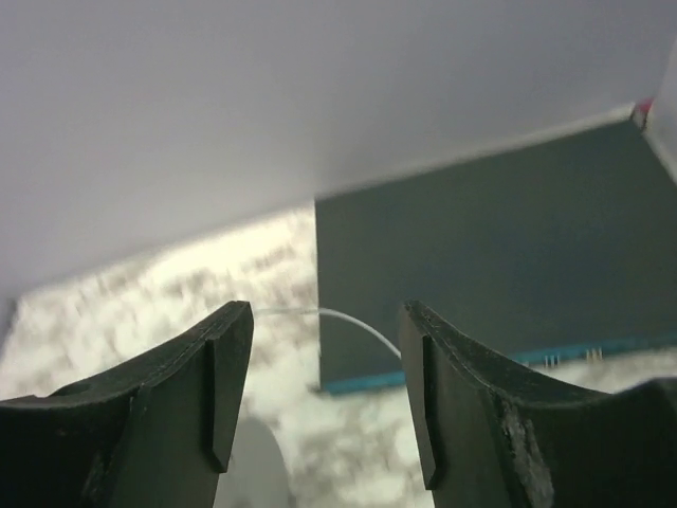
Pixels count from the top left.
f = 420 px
How far from the camera would you say the spot at pixel (464, 309) is? Estimated at 0.475 m.
What's the z-distance of the spot at pixel (369, 271) from the camera? Depth: 0.540 m.
How far back from the lens is the spot at pixel (406, 107)? About 0.553 m.
Along the optical axis, what's the offset from the spot at pixel (447, 343) to the spot at pixel (622, 167)? Something like 0.403 m.
Between the spot at pixel (517, 359) and the spot at pixel (133, 162), which is at greater depth? The spot at pixel (133, 162) is the farther one.
In the actual world, the spot at pixel (133, 162) is how far from the spot at pixel (447, 343)? Straight line: 0.598 m.
